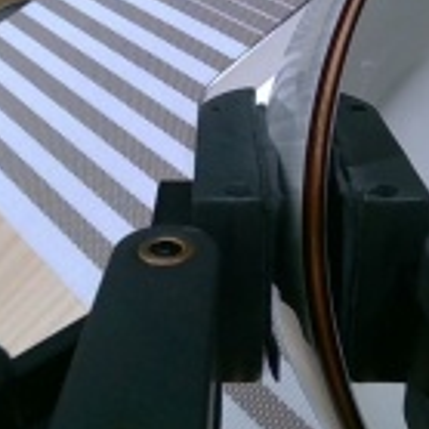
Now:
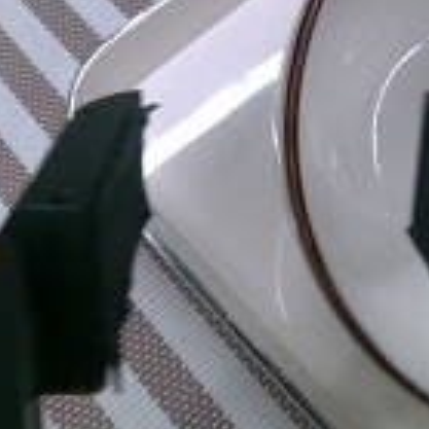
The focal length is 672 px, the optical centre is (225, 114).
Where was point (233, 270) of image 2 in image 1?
hidden
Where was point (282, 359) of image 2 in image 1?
hidden
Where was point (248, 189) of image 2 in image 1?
hidden
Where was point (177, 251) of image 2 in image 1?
hidden
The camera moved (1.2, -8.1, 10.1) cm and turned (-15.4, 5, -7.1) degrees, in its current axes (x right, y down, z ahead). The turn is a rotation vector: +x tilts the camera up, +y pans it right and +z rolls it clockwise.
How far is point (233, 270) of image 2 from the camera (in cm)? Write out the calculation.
Same point in image 1: hidden, so can't triangulate
Estimated depth ≈ 18.3 cm
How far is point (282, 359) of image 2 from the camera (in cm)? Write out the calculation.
Same point in image 1: hidden, so can't triangulate
Estimated depth ≈ 16.3 cm
